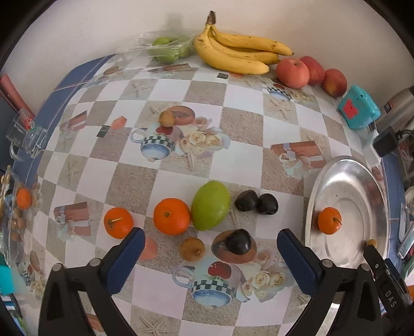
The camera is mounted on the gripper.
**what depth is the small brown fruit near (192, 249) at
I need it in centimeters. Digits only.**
14.8

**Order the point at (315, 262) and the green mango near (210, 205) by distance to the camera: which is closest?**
point at (315, 262)

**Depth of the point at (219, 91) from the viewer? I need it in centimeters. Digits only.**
24.3

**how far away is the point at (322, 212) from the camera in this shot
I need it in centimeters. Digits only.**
16.9

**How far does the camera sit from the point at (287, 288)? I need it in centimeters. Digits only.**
15.1

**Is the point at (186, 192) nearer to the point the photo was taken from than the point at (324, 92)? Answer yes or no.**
Yes.

